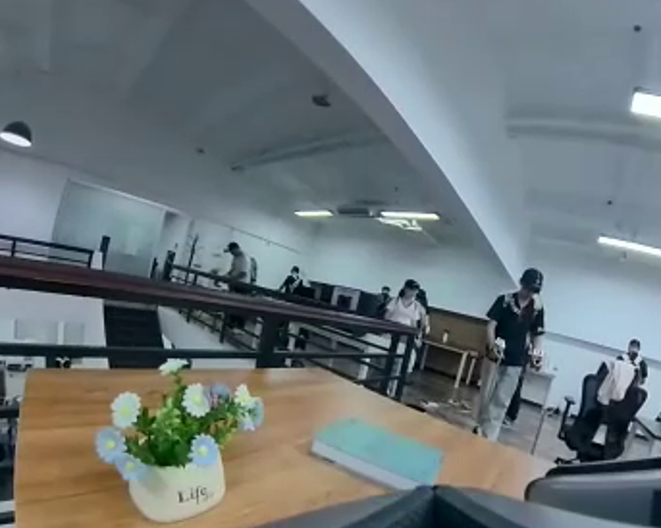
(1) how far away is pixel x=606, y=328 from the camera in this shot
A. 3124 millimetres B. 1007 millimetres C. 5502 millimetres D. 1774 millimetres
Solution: A
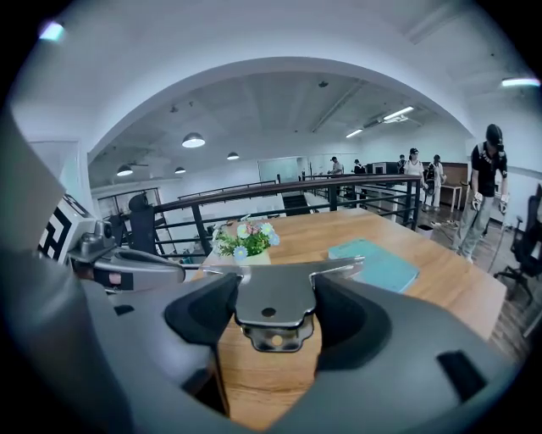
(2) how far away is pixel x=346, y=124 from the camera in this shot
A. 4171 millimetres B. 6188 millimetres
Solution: A
